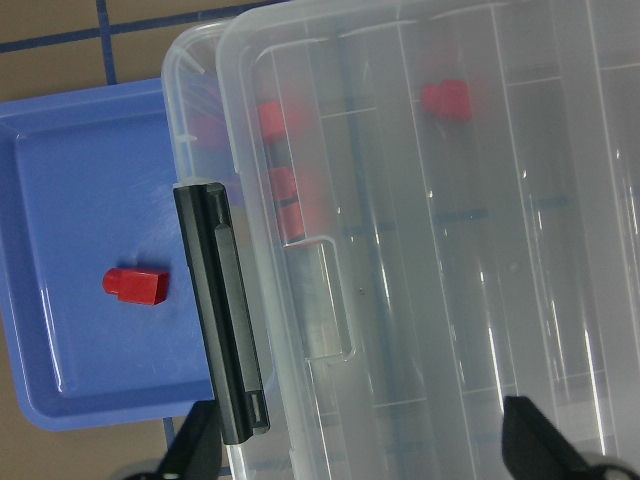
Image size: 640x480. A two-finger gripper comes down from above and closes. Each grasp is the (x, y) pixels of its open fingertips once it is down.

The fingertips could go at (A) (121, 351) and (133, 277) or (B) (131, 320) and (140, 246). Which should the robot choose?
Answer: B

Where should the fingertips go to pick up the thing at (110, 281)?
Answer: [[134, 309], [140, 258]]

